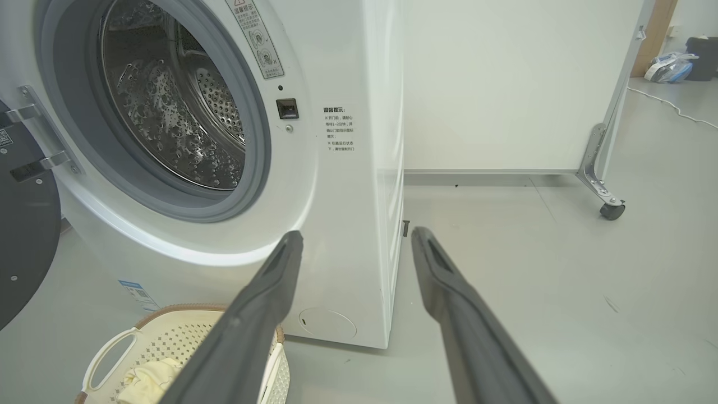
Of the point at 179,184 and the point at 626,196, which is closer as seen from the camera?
the point at 179,184

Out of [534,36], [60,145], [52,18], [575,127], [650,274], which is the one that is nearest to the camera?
[52,18]

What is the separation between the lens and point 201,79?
632mm

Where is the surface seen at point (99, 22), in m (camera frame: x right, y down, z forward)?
(-0.337, -0.235, 0.346)

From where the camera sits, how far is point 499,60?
2.484 feet

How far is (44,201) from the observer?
0.39 m

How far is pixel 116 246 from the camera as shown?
50.0 centimetres

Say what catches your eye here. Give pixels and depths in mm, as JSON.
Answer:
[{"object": "white partition", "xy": [504, 85], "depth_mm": 788}]

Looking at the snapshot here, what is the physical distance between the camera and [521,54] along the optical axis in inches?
29.18

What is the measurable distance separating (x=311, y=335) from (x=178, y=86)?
2.018 feet

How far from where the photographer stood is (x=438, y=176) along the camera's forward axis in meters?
1.08

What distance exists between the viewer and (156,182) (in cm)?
45.3

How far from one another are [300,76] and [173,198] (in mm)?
314

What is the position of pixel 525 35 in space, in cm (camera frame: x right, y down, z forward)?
(44.5, -43.6, 71.7)

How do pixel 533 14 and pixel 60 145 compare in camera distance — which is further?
pixel 533 14

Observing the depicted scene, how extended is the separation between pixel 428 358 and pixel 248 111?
51.1 cm

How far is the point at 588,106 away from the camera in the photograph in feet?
2.59

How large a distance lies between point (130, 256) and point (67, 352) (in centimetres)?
34.3
